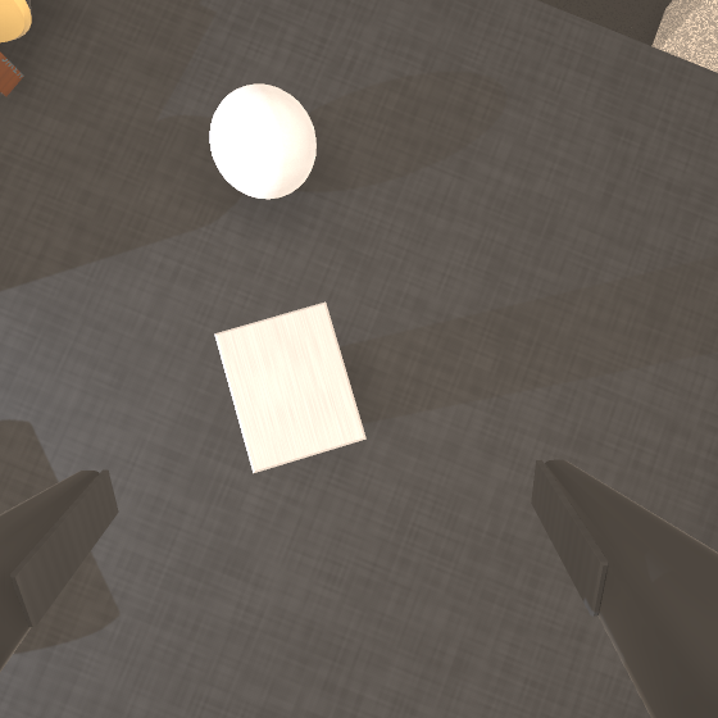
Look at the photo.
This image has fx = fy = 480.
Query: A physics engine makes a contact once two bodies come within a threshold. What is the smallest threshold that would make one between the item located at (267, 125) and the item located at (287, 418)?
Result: Roughly 10.1 cm.
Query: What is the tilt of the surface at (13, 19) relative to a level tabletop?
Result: Roughly 90 deg.
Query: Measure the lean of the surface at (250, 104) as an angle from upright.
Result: Roughly 78 deg.
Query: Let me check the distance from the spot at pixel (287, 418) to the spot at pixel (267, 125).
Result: Roughly 19.0 cm.
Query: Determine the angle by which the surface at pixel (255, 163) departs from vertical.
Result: Roughly 42 deg.
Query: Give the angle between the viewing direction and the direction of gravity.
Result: Roughly 5 deg.
